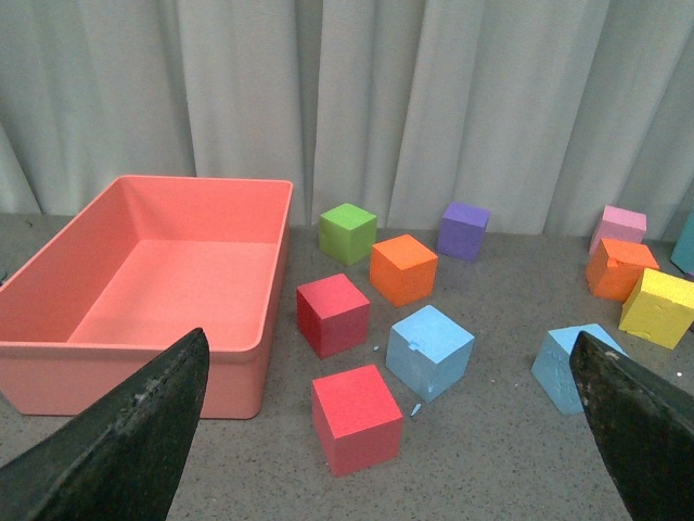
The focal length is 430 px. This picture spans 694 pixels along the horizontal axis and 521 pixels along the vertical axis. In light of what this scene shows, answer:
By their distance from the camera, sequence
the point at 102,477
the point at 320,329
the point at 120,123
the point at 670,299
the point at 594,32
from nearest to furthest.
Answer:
the point at 102,477, the point at 320,329, the point at 670,299, the point at 594,32, the point at 120,123

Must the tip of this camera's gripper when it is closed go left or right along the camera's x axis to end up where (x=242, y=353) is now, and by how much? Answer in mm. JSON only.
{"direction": "left", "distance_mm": 92}

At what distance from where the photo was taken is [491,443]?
0.40 metres

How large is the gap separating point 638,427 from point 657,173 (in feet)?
2.56

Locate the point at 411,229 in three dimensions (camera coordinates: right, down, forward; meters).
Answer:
(0.110, -0.063, 0.730)

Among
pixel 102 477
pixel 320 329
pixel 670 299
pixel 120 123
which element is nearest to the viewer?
pixel 102 477

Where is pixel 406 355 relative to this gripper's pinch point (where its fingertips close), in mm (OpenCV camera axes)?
(49, 69, 329)

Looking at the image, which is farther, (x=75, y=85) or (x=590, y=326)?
(x=75, y=85)

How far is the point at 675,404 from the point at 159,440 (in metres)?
0.09

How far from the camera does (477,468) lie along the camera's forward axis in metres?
0.38

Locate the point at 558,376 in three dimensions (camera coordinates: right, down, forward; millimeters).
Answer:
(213, 109, 431)

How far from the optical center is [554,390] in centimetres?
44.0

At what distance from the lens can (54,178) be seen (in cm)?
70.5

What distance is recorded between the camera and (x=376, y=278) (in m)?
0.58

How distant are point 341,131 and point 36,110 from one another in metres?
0.46

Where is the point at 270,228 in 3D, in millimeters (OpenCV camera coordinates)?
(-114, -58, 654)

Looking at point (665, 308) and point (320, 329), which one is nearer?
point (320, 329)

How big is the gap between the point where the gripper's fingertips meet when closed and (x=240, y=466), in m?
0.32

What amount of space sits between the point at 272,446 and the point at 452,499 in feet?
0.52

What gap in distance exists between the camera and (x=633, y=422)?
0.260 feet

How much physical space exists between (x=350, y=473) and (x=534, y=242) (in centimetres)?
52.0

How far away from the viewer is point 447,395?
443mm

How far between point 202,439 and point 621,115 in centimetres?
69.3

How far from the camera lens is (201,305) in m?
0.54

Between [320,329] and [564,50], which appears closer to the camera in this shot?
[320,329]

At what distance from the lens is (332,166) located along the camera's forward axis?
2.168ft

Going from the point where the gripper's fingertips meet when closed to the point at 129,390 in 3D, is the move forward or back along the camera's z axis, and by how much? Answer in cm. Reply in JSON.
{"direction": "back", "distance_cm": 2.6}
